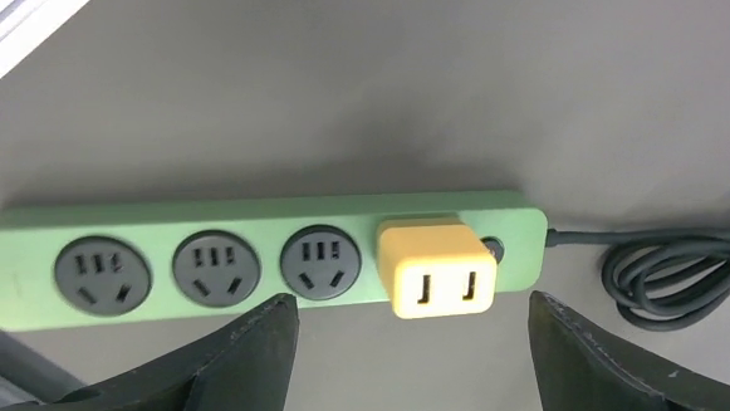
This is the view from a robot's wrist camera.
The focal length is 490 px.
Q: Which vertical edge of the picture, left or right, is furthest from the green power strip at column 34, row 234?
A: right
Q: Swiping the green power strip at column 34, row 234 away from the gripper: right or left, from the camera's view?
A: left
